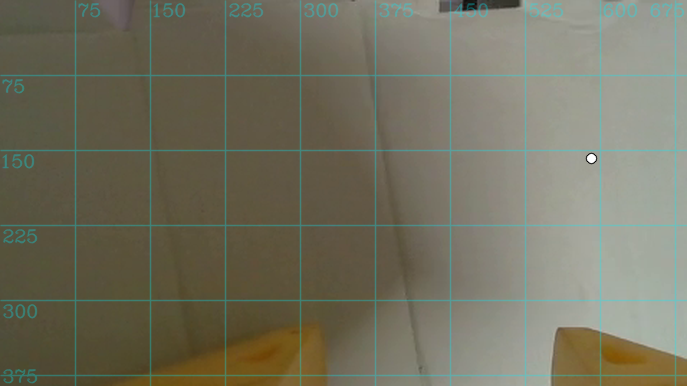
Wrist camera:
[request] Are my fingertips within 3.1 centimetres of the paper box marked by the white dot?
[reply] No
